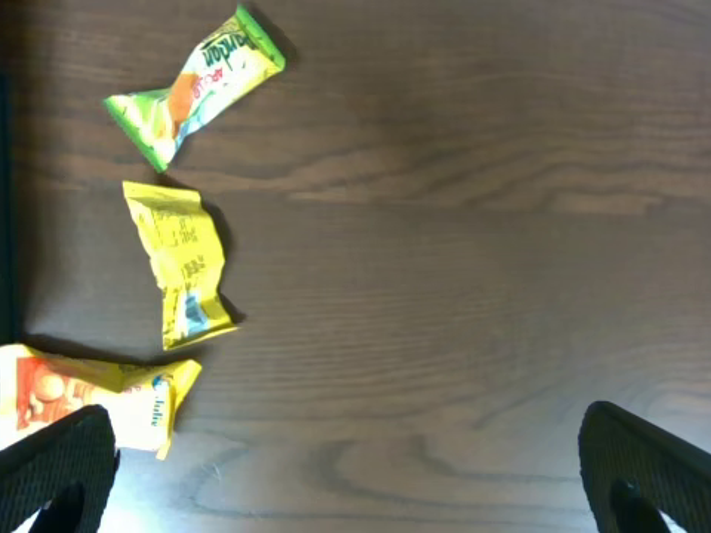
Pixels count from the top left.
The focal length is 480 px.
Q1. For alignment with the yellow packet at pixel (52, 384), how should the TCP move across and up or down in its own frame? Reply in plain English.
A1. It's 17.3 centimetres left and 11.4 centimetres down.

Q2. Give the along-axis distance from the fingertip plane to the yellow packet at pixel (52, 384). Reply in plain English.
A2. Close to 15.8 centimetres.

